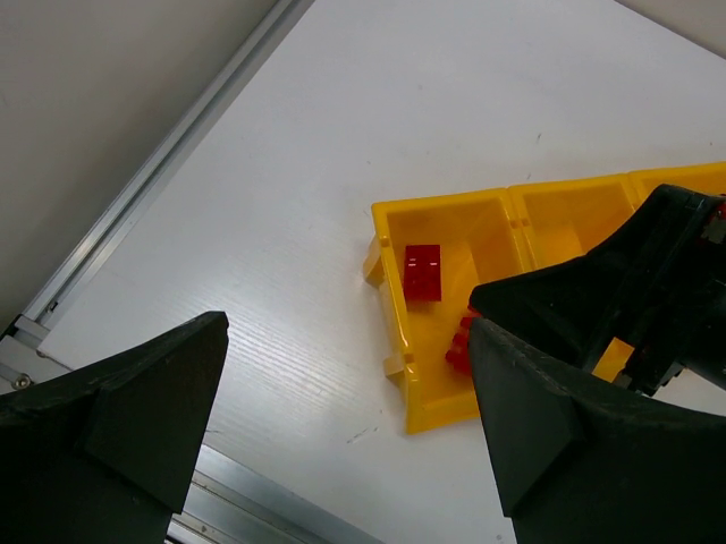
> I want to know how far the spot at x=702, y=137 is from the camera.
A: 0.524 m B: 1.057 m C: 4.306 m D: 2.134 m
A
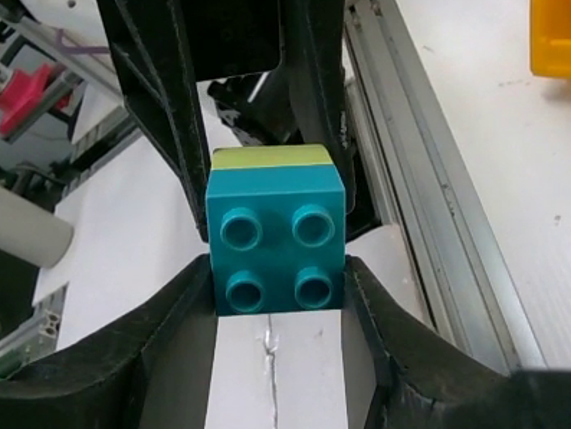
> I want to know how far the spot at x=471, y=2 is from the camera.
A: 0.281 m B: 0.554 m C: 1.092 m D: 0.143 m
B
